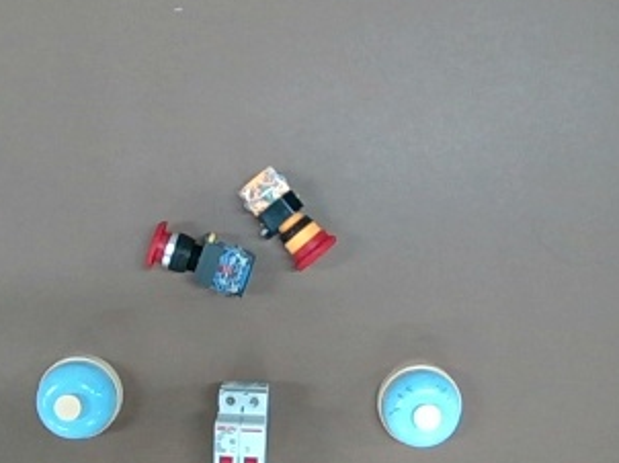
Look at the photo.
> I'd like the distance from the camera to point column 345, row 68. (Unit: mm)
611 mm
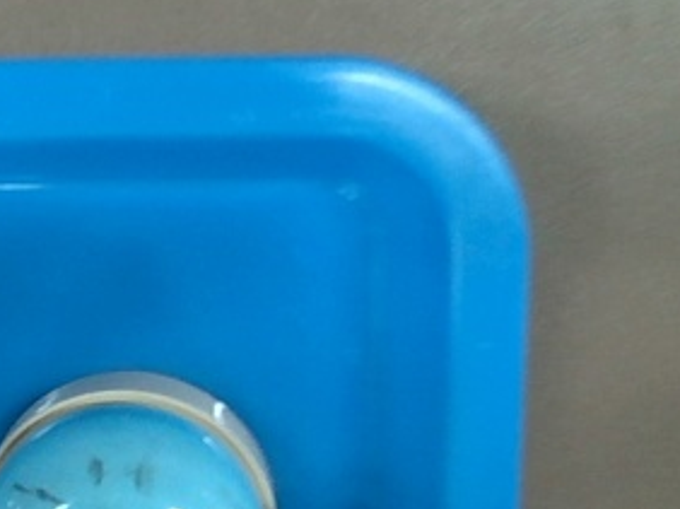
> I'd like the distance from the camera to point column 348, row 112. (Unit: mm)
168 mm
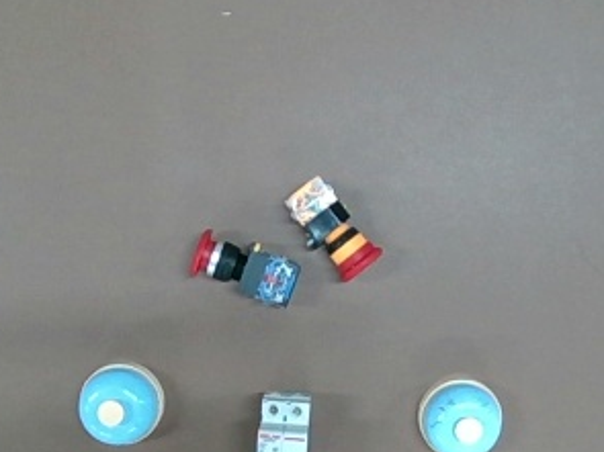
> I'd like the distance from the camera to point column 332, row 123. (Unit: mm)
613 mm
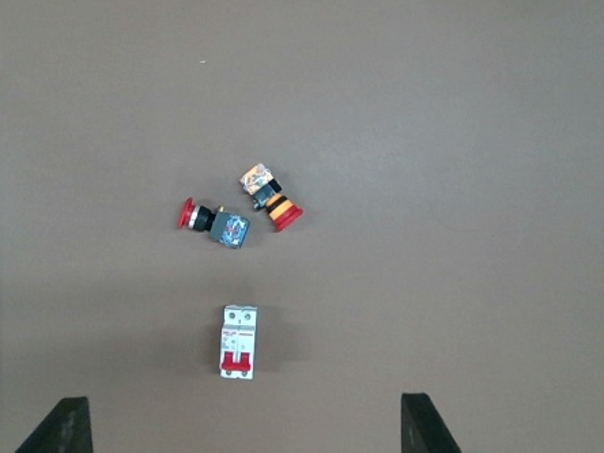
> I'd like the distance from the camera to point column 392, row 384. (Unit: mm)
643 mm
